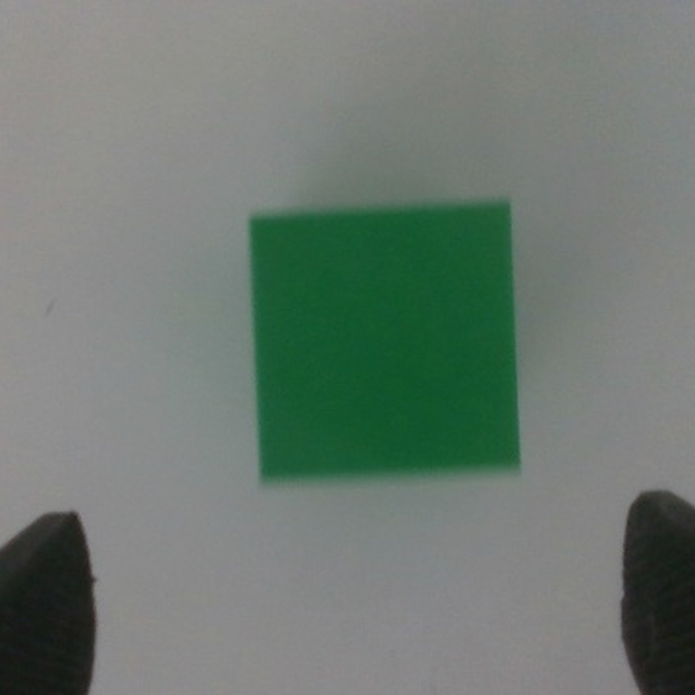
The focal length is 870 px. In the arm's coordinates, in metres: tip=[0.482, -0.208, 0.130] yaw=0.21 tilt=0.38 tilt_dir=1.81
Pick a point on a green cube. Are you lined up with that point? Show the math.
Green cube: pixel (383, 282)
Spot straight below the gripper: (367, 464)
Error right in the picture ≈ 0.004 m
Error up in the picture ≈ 0.041 m
Picture right, in the arm's axes = (cos(yaw), sin(yaw)) = (cos(0.21), sin(0.21)) = (0.978, 0.208)
Picture up, in the arm's axes = (-sin(yaw), cos(yaw)) = (-0.208, 0.978)
Move = error right × picture right + error up × picture up = 0.004 × (0.978, 0.208) + 0.041 × (-0.208, 0.978) = (-0.005, 0.041) m
Target = tip + move = (0.482, -0.208) + (-0.005, 0.041) = (0.477, -0.167) m
Distance to move = √((-0.005)² + 0.041²) = 0.041 m
Lined up (within 0.02 m)? 0.041 ≥ 0.02, so no
